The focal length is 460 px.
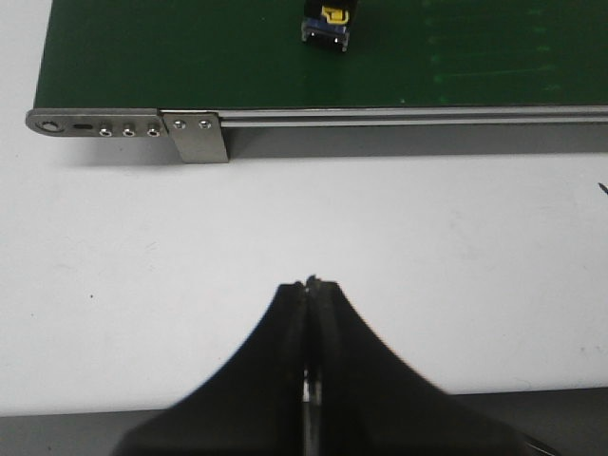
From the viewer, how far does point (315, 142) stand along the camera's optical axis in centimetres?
36.0

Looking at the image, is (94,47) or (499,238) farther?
(499,238)

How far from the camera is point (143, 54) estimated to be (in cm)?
29.9

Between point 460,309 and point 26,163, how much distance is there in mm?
328

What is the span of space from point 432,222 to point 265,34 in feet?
0.578

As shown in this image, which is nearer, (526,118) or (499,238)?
(526,118)

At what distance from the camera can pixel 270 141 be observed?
35.9 cm

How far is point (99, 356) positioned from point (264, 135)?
0.627 ft

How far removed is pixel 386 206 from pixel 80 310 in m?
0.222

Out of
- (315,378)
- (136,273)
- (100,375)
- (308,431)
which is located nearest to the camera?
(315,378)

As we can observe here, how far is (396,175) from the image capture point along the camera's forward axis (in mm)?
353

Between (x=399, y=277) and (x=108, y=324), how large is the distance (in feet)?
0.649

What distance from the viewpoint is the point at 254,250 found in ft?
1.080

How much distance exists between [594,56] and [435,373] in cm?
23.5

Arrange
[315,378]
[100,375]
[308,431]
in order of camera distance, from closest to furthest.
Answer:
[315,378]
[308,431]
[100,375]

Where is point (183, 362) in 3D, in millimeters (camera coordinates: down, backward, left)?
(100, -302, 78)

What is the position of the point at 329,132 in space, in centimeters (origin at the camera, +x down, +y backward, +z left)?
(-5.8, -36.3, -1.9)

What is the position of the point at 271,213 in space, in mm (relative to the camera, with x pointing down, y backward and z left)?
(5, -339, 25)

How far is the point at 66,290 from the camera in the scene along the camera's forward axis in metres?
0.315

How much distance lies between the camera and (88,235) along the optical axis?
0.328m

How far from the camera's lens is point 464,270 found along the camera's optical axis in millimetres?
330

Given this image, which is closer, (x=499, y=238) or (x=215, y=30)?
(x=215, y=30)

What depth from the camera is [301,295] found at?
0.116 m
